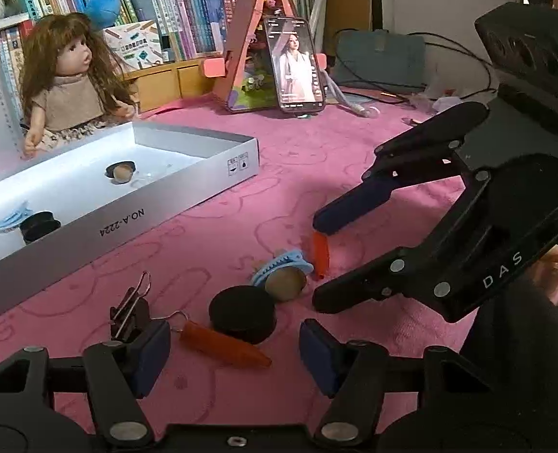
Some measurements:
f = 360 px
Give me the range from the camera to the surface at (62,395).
It's 5.2 inches away.

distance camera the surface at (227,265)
The camera is 8.8 inches from the surface at (227,265).

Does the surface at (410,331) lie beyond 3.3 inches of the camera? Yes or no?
yes

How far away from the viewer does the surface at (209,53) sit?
Maybe 29.6 inches.

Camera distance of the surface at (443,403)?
Somewhere near 2.5 inches.

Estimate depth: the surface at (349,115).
Looks like 21.9 inches.

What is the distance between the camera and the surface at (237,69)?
The surface at (237,69) sits about 21.6 inches away.

